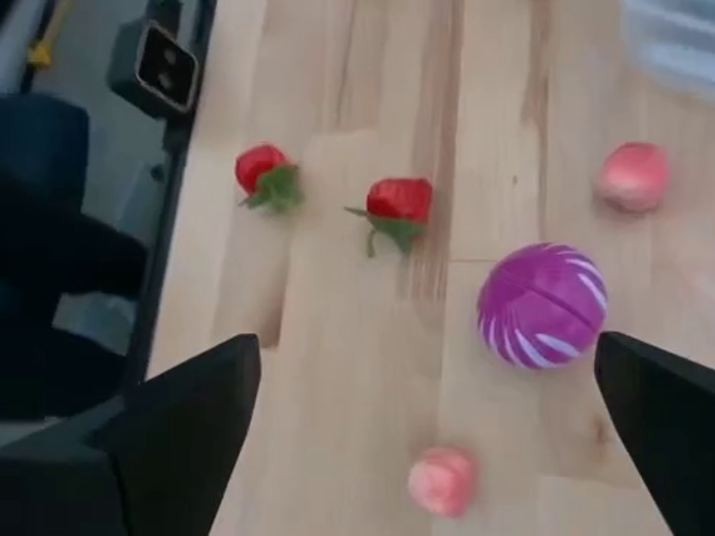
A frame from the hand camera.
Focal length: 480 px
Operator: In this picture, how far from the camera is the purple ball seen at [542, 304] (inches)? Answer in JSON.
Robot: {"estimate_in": 7}
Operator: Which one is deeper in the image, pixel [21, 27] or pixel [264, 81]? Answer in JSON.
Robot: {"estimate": "pixel [21, 27]"}
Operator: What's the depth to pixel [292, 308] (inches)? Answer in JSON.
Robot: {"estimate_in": 11}
